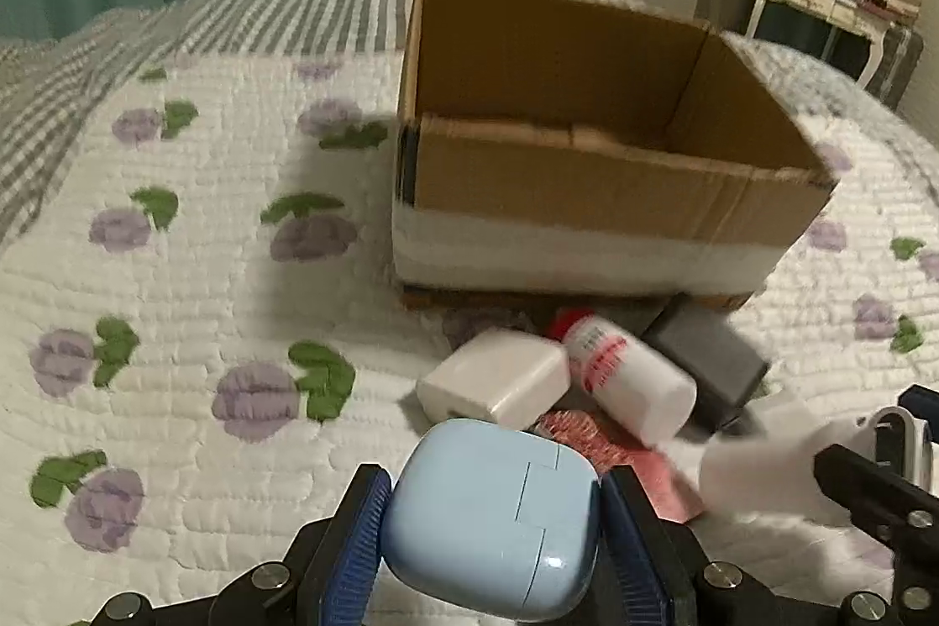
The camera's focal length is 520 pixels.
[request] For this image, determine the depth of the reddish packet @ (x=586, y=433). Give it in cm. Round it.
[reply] 22 centimetres.
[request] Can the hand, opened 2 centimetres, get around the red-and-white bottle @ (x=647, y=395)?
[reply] No.
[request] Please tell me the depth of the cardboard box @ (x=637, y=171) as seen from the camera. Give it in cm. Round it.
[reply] 19 centimetres.
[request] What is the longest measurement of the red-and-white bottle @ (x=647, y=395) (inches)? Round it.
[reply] 3 inches.
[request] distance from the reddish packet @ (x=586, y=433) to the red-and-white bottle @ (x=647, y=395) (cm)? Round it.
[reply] 3 centimetres.
